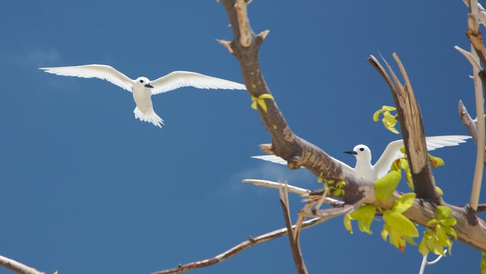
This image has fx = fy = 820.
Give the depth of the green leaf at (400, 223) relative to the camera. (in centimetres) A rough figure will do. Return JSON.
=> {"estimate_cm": 248}
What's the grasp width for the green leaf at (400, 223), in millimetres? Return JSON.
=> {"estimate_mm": 51}
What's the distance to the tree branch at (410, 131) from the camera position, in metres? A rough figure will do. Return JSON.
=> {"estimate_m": 2.57}
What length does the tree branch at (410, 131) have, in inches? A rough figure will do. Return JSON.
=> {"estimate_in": 19}
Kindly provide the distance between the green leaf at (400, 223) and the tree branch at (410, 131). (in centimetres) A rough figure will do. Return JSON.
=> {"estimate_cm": 30}
